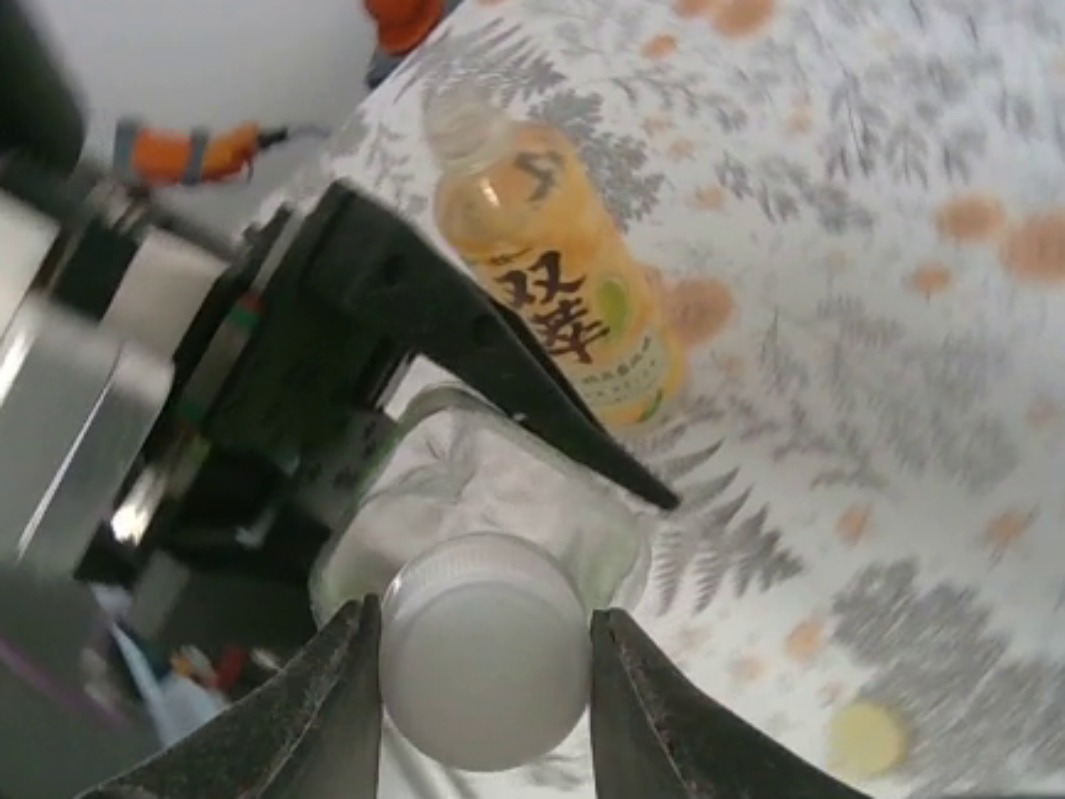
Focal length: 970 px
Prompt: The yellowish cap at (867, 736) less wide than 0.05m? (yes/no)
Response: yes

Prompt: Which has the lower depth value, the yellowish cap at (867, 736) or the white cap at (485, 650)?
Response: white cap

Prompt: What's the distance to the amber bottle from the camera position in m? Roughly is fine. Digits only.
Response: 0.40

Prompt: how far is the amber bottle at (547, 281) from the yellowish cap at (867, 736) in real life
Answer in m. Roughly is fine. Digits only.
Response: 0.23

